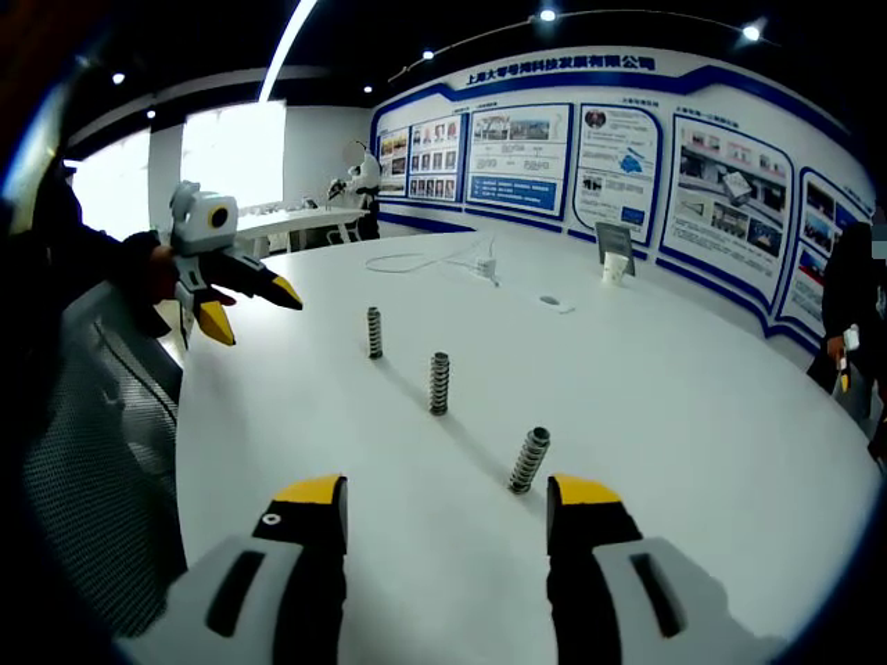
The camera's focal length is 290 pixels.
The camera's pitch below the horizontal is 28°.
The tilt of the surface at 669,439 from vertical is 90°.
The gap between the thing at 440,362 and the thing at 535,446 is 8.7 cm.
